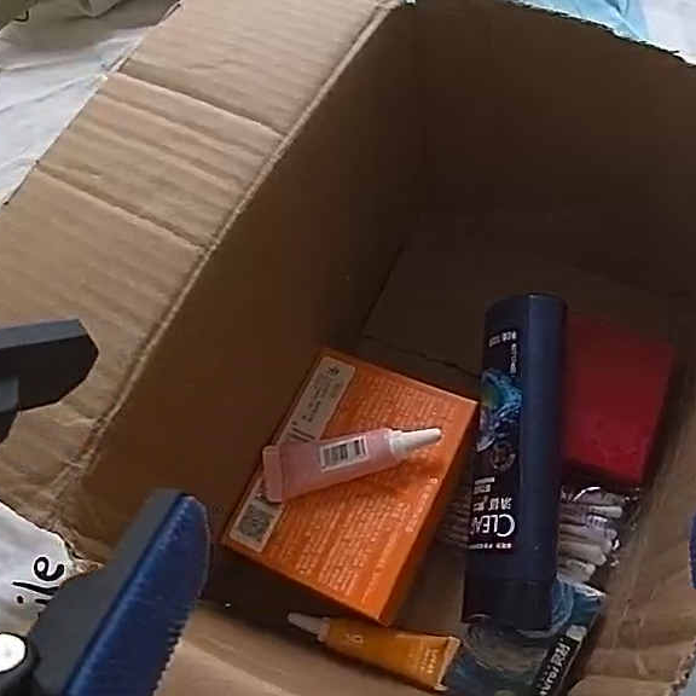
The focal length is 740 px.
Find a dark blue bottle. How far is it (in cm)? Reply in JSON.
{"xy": [516, 457], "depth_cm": 28.0}
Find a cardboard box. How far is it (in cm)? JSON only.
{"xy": [314, 162], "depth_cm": 26.2}
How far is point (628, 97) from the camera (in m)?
0.290
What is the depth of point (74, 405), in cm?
19.5
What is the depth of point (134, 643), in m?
0.086
